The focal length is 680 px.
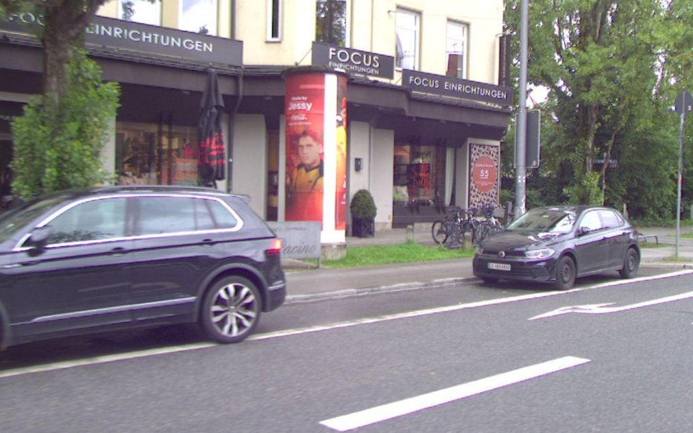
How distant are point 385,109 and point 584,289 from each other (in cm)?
1196

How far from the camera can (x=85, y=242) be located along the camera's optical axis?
6.31 m

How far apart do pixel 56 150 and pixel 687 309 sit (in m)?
9.82

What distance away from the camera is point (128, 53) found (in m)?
17.1

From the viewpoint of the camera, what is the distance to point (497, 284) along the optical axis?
12.2m

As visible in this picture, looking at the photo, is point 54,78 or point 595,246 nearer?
point 54,78

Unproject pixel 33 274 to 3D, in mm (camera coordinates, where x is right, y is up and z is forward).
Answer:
(-2772, -493, 6049)

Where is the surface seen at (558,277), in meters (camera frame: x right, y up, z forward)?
(3.61, -1.00, 11.63)

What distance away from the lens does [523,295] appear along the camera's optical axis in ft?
35.8

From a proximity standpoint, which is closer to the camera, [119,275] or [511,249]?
[119,275]

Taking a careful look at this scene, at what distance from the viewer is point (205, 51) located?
726 inches

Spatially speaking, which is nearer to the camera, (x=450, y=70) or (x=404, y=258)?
(x=404, y=258)

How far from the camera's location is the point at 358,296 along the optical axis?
11138 millimetres

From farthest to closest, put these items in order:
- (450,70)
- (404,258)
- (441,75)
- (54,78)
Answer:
(450,70)
(441,75)
(404,258)
(54,78)

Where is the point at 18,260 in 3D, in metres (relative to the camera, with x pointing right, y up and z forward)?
(-2.87, -0.37, 5.98)

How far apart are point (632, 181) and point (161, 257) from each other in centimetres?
3116

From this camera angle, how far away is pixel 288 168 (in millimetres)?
15232

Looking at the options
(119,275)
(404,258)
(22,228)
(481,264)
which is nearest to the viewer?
(22,228)

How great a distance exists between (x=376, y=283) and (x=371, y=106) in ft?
35.3

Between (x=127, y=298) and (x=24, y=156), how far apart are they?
576 centimetres

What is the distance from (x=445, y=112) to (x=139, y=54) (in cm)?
1069

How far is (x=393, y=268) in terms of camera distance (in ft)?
44.1

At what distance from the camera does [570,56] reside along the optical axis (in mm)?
18750
